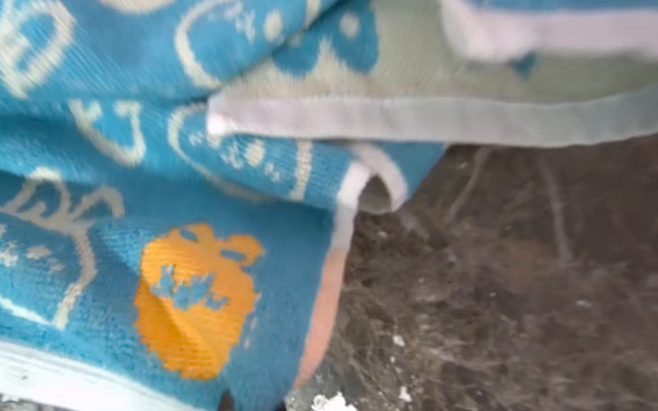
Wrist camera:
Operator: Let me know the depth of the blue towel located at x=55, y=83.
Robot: 4.2 inches, roughly.
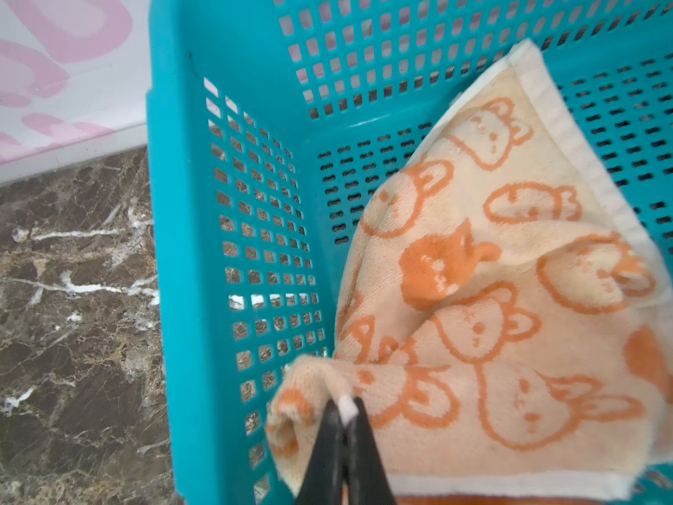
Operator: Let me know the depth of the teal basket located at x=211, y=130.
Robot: 5.2 inches, roughly.
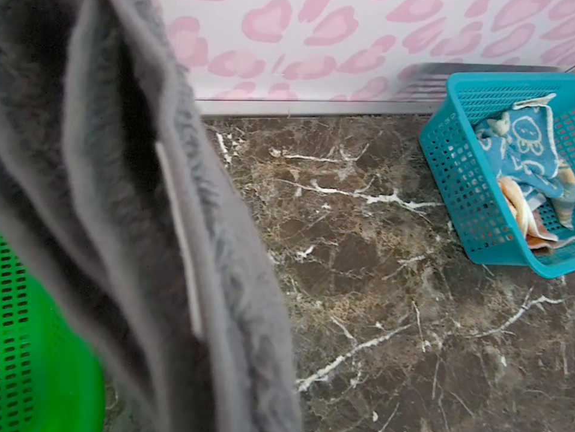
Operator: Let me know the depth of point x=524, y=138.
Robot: 27.2 inches, roughly.
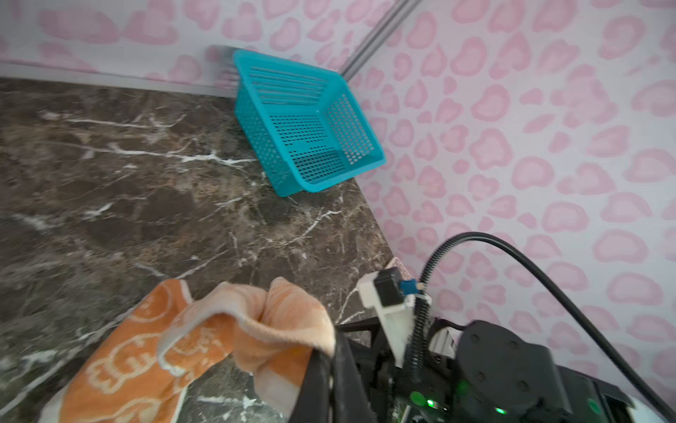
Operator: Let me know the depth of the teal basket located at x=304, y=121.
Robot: 24.7 inches, roughly.
